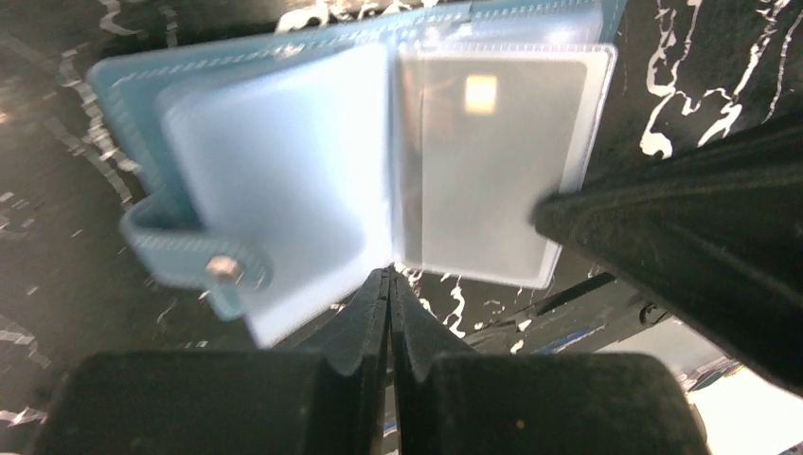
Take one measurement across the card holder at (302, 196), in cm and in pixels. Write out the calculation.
True size: about 13.9 cm
Edges: (128, 212), (591, 138)
Size in the image = sqrt((591 - 128)^2 + (212 - 138)^2) = 469 px
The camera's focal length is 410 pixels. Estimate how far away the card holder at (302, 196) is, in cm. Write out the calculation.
Depth = focal length * true size / size in the image = 410 * 13.9 / 469 = 12.2 cm
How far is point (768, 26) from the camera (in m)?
0.175
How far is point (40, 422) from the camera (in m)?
0.175
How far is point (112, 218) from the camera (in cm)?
12.5
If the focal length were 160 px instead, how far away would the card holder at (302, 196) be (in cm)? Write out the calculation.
Depth = focal length * true size / size in the image = 160 * 13.9 / 469 = 4.7 cm
